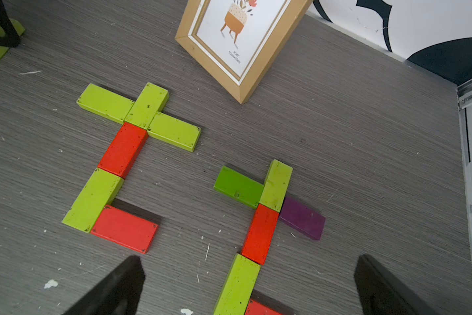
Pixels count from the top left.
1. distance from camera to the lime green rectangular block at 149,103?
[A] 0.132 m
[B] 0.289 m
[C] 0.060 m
[B]
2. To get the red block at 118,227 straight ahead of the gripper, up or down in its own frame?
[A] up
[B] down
[B]
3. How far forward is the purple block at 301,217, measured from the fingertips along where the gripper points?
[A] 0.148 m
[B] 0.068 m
[A]
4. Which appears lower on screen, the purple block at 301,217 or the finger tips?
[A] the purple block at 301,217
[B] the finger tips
[B]
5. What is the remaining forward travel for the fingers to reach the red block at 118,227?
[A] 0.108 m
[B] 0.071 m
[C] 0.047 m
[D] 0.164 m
[A]
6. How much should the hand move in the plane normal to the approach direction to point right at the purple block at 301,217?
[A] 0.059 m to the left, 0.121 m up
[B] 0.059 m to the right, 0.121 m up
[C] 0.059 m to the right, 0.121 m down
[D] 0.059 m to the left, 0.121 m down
[C]
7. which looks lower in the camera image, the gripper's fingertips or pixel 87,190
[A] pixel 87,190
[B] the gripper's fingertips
[B]
